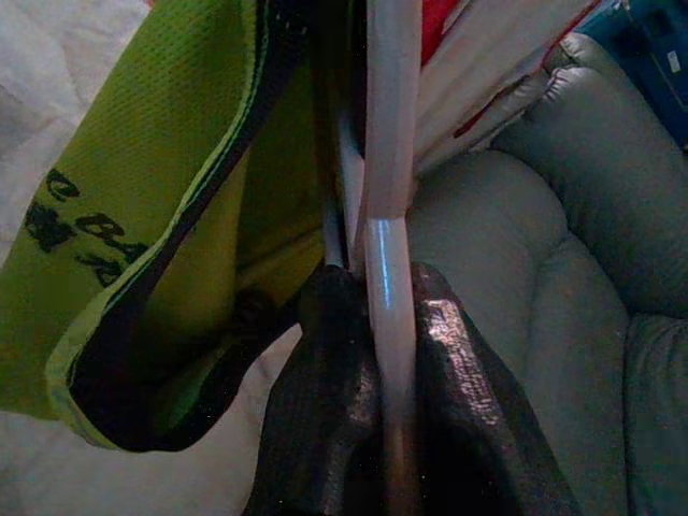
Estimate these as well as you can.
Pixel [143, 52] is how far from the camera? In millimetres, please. Its depth is about 96 mm.
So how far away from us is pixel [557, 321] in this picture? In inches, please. It's about 27.1 in away.
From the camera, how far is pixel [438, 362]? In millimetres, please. Maybe 62 mm.
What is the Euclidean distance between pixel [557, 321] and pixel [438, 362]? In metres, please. 0.713 m or so.
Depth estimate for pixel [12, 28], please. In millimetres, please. Approximately 794 mm.
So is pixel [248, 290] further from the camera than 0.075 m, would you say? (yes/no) yes
